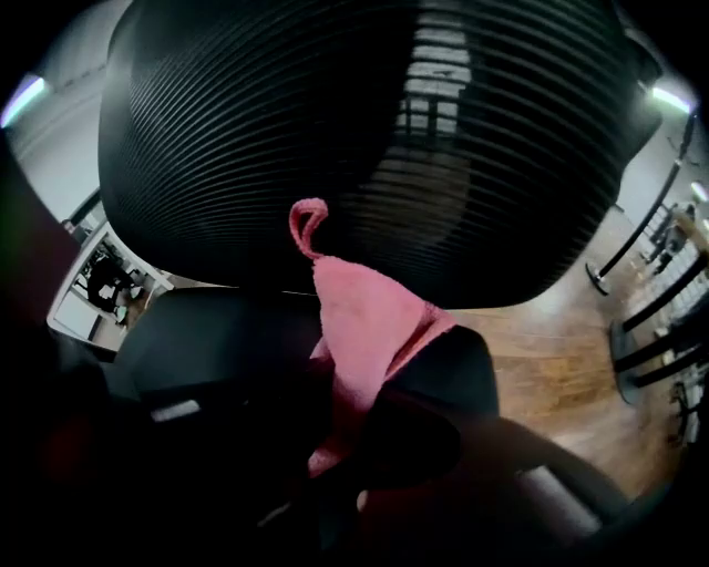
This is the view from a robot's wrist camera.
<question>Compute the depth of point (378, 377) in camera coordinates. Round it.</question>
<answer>8 cm</answer>
